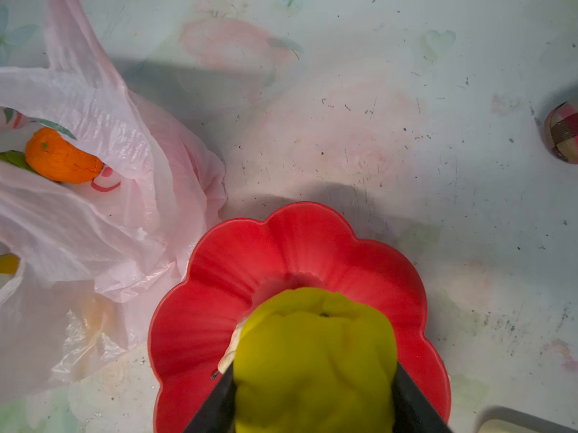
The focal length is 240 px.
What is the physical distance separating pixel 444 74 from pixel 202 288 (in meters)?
0.342

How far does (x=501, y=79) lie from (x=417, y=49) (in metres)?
0.096

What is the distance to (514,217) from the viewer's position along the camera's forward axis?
224mm

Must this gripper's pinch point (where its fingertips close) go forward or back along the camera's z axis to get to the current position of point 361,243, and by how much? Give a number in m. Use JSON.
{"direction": "forward", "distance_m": 0.115}

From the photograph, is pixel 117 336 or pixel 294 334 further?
pixel 117 336

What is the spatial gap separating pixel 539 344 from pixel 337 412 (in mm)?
260

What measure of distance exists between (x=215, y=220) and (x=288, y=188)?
0.090 meters

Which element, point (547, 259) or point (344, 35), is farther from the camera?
point (344, 35)

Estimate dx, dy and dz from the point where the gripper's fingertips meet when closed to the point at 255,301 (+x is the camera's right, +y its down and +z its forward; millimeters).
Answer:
(-42, 33, 171)

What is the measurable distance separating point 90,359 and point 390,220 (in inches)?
13.85

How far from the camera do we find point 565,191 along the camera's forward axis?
0.715 feet

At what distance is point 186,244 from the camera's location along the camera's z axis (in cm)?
25.8

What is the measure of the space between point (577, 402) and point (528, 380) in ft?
0.133

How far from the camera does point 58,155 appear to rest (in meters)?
0.307

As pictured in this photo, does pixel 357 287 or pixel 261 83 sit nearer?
pixel 357 287

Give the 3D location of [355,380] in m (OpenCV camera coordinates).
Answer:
(0.020, 0.046, 0.069)

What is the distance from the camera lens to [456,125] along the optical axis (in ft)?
0.835

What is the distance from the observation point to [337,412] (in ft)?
0.220

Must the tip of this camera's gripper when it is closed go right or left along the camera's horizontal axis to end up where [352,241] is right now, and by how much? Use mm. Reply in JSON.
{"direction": "right", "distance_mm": 50}

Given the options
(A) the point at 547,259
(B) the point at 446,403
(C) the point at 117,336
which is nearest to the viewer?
(B) the point at 446,403

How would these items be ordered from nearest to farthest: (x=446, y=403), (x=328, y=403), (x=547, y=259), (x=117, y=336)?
(x=328, y=403) < (x=446, y=403) < (x=547, y=259) < (x=117, y=336)

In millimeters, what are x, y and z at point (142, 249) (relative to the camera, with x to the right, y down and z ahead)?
(-104, 23, 184)

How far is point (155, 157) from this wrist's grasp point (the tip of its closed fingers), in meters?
0.168

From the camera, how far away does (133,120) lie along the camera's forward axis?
17.9 centimetres

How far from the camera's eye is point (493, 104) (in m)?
0.250

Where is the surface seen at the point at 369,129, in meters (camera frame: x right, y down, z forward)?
(0.093, -0.093, 0.276)

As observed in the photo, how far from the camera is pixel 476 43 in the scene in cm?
26.7
